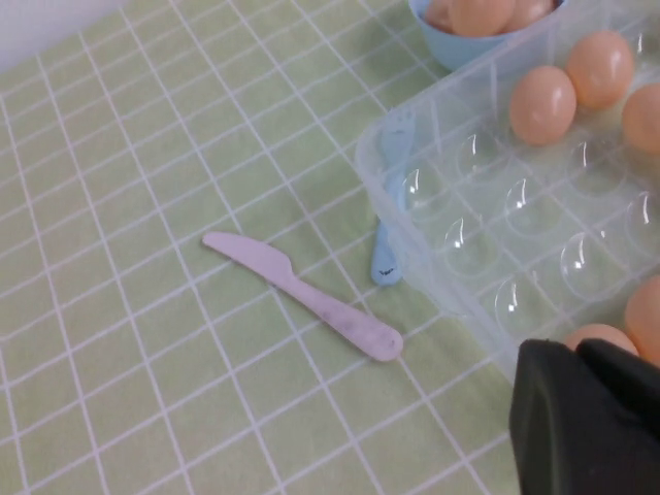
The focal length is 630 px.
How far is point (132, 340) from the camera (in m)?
0.44
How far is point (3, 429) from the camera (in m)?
0.42
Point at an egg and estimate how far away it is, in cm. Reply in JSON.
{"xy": [541, 105], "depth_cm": 40.9}
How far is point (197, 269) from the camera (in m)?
0.46
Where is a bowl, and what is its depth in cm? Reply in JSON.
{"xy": [452, 51], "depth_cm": 46.9}
